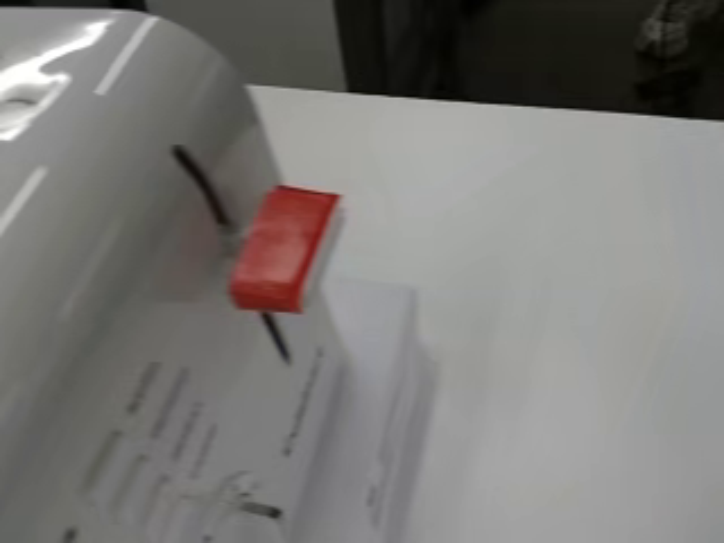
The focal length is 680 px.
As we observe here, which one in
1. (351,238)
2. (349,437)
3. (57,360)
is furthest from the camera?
(351,238)

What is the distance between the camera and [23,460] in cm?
12.1

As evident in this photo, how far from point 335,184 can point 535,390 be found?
18.3cm

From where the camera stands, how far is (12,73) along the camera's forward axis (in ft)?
0.51

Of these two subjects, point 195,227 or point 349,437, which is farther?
point 349,437

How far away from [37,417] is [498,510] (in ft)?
0.79

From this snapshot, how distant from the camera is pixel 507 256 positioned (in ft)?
1.29

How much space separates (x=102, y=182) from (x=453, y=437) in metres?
0.24

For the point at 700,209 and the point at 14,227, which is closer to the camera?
the point at 14,227

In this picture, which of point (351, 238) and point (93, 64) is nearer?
point (93, 64)

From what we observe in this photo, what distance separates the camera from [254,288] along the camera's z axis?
0.545 ft

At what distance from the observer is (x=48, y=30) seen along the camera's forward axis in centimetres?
16.6

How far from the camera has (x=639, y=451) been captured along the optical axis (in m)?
0.32

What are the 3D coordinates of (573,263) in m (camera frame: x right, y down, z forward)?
(0.116, -0.004, 0.384)

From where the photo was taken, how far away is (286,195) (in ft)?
0.59

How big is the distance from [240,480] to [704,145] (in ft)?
1.14

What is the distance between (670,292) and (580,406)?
0.272ft

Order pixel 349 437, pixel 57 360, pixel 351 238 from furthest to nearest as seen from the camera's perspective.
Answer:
1. pixel 351 238
2. pixel 349 437
3. pixel 57 360

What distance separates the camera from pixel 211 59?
172 millimetres

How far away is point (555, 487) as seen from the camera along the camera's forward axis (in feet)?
1.04

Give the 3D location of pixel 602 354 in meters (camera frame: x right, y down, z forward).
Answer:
(0.121, 0.042, 0.353)

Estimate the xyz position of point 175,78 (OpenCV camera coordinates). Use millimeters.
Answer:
(-44, -45, 161)
